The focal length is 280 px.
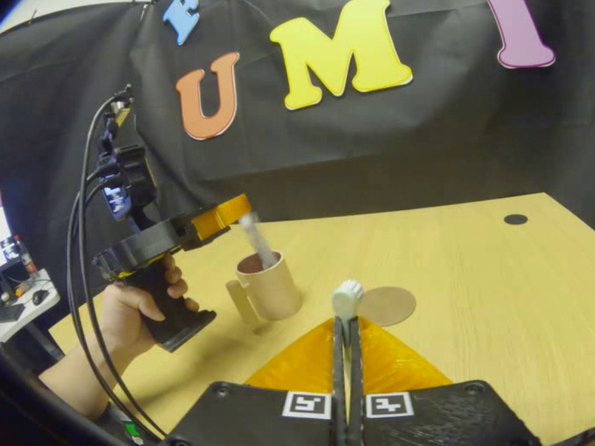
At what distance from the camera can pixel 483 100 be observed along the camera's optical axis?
17.47 inches

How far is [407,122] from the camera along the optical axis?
1.819 ft

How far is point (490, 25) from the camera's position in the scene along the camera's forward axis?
1.092 feet

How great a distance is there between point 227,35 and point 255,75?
0.793 ft

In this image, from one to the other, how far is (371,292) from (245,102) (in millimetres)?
697

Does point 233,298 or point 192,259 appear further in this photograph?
point 192,259

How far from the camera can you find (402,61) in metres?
0.495

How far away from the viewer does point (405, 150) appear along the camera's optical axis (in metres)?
0.592

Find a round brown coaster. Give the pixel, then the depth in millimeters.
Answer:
(387,304), 374 millimeters

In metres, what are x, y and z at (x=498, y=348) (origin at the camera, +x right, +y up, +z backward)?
(0.214, -0.172, -0.219)

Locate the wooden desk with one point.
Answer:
[527,310]

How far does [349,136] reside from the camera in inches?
25.27

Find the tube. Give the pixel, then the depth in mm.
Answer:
[257, 240], 385 mm

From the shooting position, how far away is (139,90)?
3.331ft

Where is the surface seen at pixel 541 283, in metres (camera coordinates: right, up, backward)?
(0.339, -0.112, -0.270)

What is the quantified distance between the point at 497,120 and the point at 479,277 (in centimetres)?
41.0

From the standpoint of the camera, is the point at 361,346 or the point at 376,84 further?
the point at 376,84

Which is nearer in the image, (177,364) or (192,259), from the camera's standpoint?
(177,364)

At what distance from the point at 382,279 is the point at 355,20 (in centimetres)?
68.4

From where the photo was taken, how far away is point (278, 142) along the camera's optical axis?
749 mm
